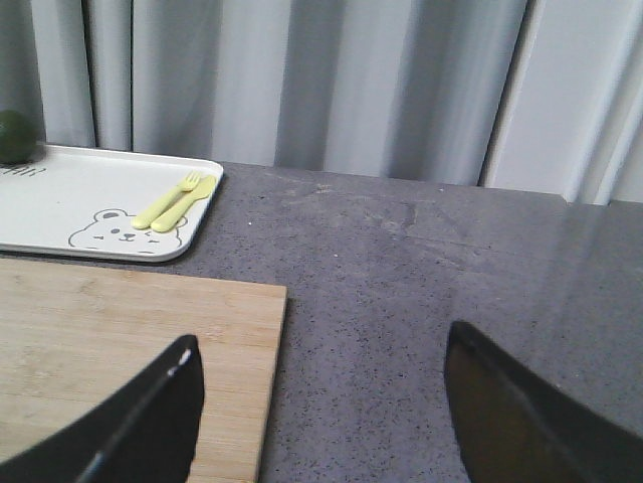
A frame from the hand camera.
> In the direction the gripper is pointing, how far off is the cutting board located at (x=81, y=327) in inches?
About 9.4 inches.
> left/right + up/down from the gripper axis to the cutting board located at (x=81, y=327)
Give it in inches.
Left 7.5 inches, then down 5.4 inches.
